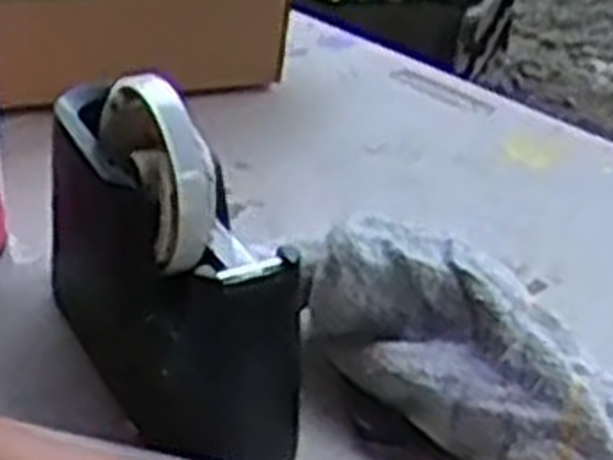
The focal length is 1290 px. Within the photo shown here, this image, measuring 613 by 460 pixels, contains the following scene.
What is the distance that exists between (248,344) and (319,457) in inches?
2.53

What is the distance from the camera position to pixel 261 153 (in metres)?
0.771

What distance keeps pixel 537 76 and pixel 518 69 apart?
2.32 inches

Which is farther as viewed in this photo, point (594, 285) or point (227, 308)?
point (594, 285)

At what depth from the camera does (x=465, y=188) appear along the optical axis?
772 mm

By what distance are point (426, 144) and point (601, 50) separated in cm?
218.8

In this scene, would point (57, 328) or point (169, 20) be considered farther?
point (169, 20)

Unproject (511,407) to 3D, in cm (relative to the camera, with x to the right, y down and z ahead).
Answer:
(8.4, 7.3, 54.1)

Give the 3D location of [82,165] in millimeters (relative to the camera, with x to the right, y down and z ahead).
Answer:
(-99, -29, 570)

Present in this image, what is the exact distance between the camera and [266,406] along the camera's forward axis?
53.5 centimetres

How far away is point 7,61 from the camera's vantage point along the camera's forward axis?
0.767 m

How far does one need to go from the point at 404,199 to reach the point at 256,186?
0.085m

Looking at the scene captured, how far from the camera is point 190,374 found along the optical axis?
52.7cm

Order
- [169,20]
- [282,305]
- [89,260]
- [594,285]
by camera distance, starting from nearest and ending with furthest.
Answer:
[282,305] < [89,260] < [594,285] < [169,20]

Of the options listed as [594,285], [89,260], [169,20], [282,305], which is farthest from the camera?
[169,20]

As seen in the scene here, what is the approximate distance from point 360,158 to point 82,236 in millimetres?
237

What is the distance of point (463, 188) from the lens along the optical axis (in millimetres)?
771

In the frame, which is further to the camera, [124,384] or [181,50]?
[181,50]

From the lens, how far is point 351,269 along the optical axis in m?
0.582

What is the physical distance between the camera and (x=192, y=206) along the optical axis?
52.7 centimetres

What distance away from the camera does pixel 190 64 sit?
0.808 meters

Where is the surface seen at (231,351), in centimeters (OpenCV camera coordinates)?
(-3.1, 5.0, 52.8)

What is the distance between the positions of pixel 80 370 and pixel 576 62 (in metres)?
2.346
